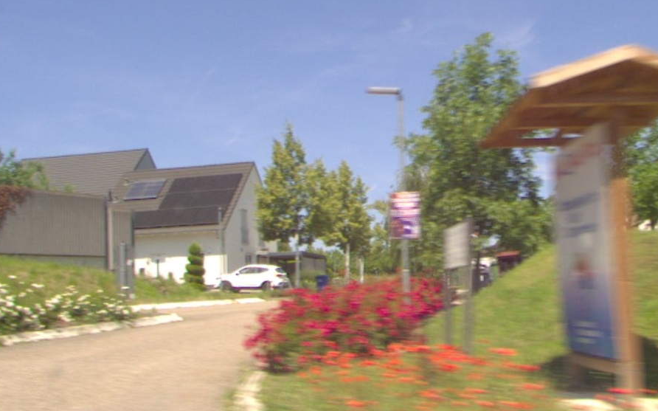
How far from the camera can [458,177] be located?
1962 cm

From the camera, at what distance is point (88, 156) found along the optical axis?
5956cm

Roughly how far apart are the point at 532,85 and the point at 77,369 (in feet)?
25.5

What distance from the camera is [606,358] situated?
5.41 metres

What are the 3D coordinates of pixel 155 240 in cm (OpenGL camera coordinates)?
(-1126, -230, -4937)

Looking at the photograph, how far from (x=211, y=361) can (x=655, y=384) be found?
6896mm

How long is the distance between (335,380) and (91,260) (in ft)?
91.3

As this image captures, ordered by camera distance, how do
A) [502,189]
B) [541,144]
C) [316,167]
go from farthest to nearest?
1. [316,167]
2. [502,189]
3. [541,144]

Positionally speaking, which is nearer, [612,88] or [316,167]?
[612,88]

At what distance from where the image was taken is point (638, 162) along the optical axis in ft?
107

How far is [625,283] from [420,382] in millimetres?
1765

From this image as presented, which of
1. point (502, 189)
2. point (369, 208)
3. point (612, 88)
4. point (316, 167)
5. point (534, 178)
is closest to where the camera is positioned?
point (612, 88)

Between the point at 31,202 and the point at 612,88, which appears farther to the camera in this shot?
the point at 31,202

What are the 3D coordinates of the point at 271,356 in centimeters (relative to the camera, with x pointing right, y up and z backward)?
(-69, -181, -903)

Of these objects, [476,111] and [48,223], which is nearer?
[476,111]

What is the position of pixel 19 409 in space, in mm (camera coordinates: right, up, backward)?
(-3105, -2005, -7641)

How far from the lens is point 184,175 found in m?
52.6

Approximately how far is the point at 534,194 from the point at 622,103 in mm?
16920

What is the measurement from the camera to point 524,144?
6.57 metres

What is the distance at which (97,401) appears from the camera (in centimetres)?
799

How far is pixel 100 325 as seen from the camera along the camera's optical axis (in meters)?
16.3

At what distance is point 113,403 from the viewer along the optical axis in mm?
7916

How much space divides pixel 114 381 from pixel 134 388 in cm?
70
